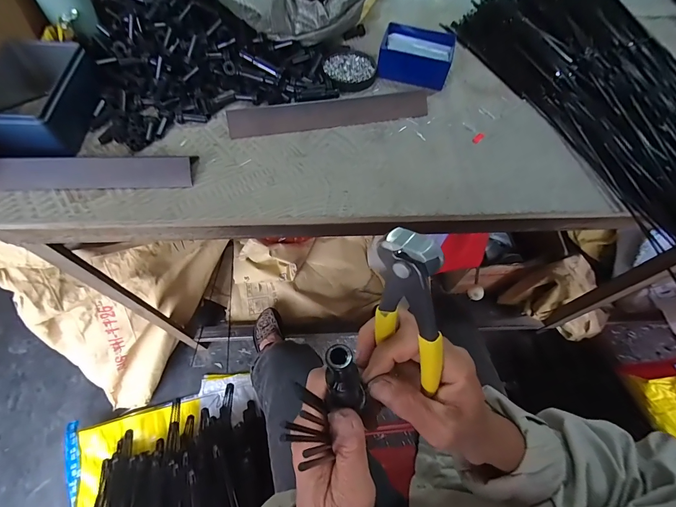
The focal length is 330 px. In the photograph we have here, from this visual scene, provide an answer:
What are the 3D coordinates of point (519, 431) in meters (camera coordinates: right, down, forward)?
(0.142, 0.139, 0.258)

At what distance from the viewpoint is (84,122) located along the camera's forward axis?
1.446ft

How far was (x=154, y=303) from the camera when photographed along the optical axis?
0.802 meters

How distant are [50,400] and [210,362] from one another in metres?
0.488

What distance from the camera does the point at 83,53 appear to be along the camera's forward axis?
43.6cm

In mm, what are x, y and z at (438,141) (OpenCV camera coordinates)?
(142, -158, 467)

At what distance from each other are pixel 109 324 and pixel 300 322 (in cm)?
51.3

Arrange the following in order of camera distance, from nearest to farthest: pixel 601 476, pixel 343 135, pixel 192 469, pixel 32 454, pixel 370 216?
pixel 601 476, pixel 370 216, pixel 343 135, pixel 192 469, pixel 32 454

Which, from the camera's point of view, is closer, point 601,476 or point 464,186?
point 601,476

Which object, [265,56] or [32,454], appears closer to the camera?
[265,56]

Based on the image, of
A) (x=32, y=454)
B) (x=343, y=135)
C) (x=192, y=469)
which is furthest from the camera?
(x=32, y=454)

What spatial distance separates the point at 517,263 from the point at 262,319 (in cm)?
79.6

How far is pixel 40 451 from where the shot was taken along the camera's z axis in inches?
38.28

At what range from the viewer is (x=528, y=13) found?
1.908 feet

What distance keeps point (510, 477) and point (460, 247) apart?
62.2 centimetres

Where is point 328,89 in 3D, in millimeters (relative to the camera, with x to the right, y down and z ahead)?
(-14, -246, 491)

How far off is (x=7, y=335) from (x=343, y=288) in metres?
1.148

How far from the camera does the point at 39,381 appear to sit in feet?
3.409

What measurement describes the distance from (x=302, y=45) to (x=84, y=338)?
795 mm

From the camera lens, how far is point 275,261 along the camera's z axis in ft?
3.447

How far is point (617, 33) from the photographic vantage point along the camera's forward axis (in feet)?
1.674

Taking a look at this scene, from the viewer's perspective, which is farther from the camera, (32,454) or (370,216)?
(32,454)

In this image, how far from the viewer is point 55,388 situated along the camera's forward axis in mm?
1031
